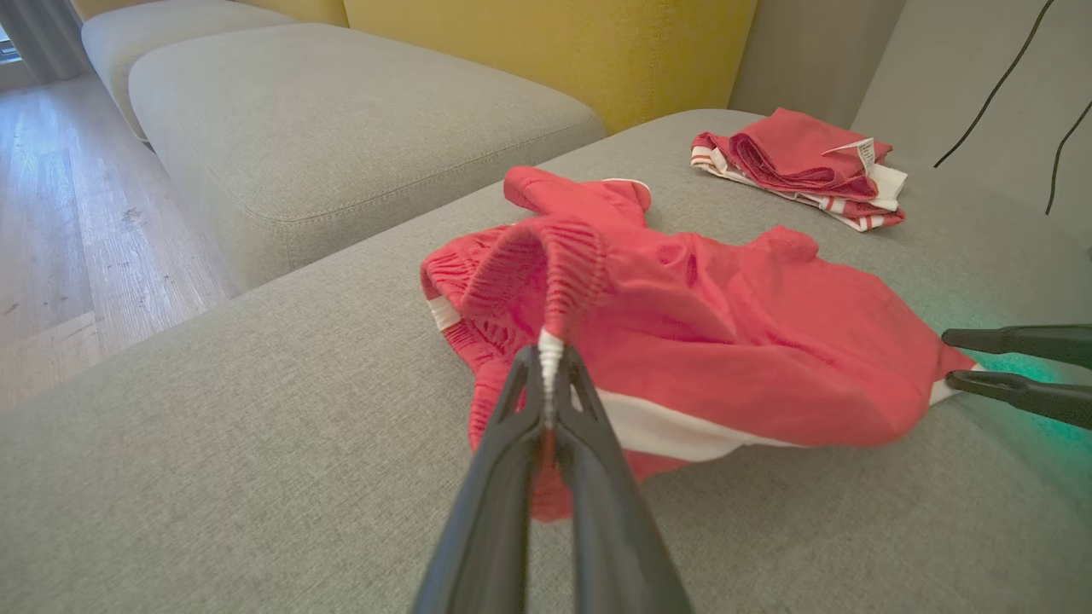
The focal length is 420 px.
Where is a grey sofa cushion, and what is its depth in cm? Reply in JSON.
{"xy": [233, 472], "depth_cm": 18.3}
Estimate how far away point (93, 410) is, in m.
0.214
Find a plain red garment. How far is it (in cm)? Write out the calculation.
Location: (775, 150)
Endpoints: (711, 141), (859, 159)
Size in pixels = √((859 − 711)² + (159 − 141)²) = 149 px
Physical size ≈ 12.9 cm
Depth = focal length × physical size ÷ size in pixels = 420 × 12.9 ÷ 149 = 36.4 cm
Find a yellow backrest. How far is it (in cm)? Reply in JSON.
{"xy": [638, 56], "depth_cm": 65.0}
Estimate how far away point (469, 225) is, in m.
0.341
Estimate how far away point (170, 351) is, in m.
0.248
